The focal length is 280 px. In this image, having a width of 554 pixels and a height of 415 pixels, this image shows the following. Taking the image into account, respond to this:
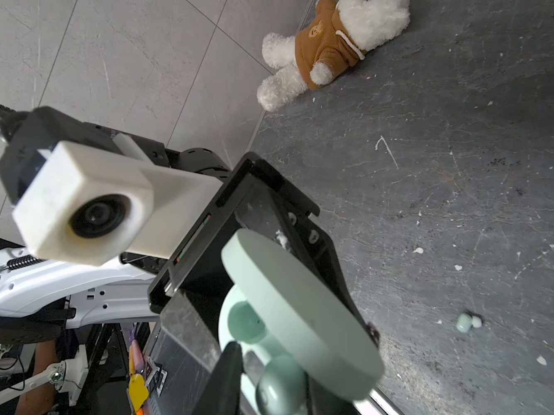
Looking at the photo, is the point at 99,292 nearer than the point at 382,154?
Yes

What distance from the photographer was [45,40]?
0.49 metres

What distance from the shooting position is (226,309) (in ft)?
0.38

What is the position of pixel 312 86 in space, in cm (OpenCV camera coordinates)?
(7.2, -23.5, 56.6)

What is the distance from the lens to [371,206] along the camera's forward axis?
47.6 cm

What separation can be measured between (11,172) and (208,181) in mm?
77

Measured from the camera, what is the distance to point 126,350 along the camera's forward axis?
982 mm

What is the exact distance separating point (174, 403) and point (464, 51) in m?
0.92

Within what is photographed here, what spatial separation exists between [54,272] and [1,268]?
0.186 ft

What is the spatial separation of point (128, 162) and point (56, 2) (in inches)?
23.82

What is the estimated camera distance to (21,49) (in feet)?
1.57

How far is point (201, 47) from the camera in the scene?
0.66 m

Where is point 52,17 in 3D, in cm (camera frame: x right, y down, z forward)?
(-40.3, -32.1, 48.7)

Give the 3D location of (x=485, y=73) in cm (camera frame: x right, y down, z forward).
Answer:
(30.4, -18.4, 40.0)

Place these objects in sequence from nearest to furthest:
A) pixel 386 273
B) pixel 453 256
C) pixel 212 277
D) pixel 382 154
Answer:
pixel 212 277, pixel 453 256, pixel 386 273, pixel 382 154

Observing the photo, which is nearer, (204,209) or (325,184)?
(204,209)

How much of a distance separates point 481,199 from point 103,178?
434mm

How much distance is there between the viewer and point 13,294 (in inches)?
11.40

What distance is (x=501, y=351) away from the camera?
0.33 m

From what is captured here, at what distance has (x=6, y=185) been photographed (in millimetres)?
95

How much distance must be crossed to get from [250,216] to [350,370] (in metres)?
0.08

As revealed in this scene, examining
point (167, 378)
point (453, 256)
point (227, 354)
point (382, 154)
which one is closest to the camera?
point (227, 354)

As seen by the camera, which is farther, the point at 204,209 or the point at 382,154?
the point at 382,154
